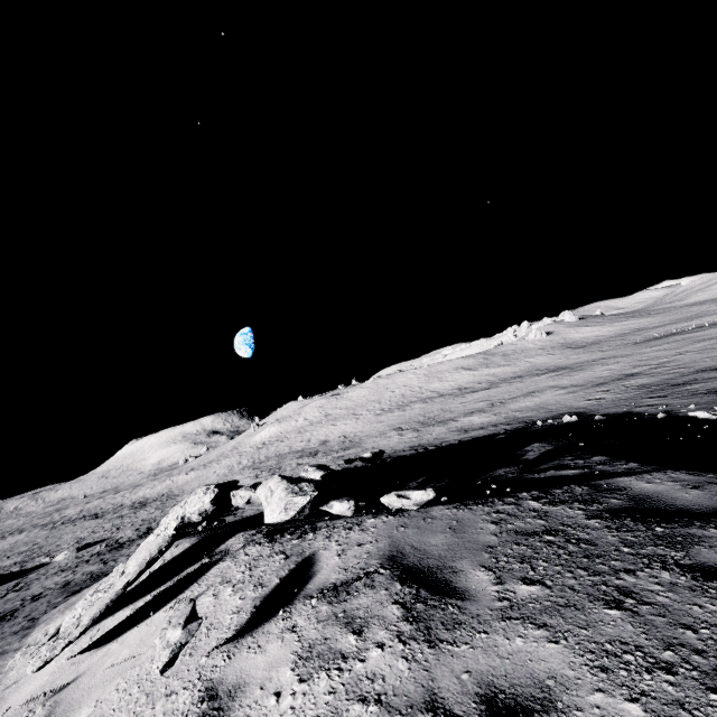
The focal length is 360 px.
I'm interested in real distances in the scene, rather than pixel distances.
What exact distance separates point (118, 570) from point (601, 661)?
6970 mm

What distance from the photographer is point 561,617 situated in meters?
2.57

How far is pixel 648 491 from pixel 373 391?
74036 millimetres

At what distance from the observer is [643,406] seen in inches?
809

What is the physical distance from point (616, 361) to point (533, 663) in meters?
48.8

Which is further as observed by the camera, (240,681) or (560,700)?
(240,681)

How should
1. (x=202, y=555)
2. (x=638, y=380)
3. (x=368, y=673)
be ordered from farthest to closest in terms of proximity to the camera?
(x=638, y=380) > (x=202, y=555) > (x=368, y=673)

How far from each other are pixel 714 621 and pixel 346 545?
11.1 ft

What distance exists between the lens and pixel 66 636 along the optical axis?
15.0ft

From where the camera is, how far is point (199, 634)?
4012mm

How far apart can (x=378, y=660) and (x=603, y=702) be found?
138 centimetres

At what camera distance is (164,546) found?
6242 mm

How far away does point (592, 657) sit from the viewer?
2229 mm

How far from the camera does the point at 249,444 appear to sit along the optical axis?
77.2m

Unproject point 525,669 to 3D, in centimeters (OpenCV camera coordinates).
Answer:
(105, 195, 225)

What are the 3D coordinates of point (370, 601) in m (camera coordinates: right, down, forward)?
(0.11, 2.22, 3.28)

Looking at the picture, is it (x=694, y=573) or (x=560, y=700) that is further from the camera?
(x=694, y=573)

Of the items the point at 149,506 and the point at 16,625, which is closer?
the point at 16,625

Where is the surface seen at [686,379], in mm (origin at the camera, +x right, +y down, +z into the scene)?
(23337, 1476, 25531)

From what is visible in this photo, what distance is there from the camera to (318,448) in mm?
50125

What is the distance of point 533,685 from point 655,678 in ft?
2.15

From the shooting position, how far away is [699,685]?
193 centimetres

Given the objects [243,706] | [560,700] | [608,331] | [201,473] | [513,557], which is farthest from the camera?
[608,331]
